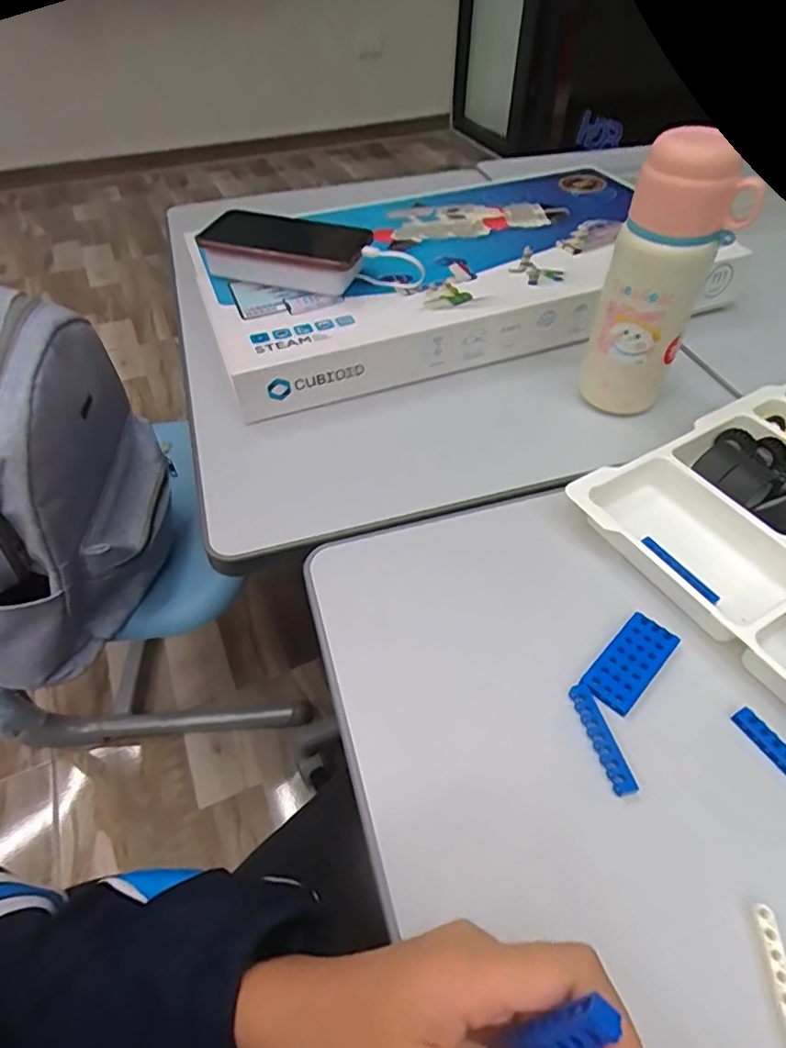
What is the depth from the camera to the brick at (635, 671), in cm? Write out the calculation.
Edges: (658, 624), (601, 702)
Actual size across the line of sight ≈ 6.0 cm
Apparent size = sqrt((658 - 601)^2 + (702 - 624)^2) = 97 px
Focal length ≈ 580 px
Distance = focal length * actual size / apparent size = 580 * 6.0 / 97 = 35.9 cm
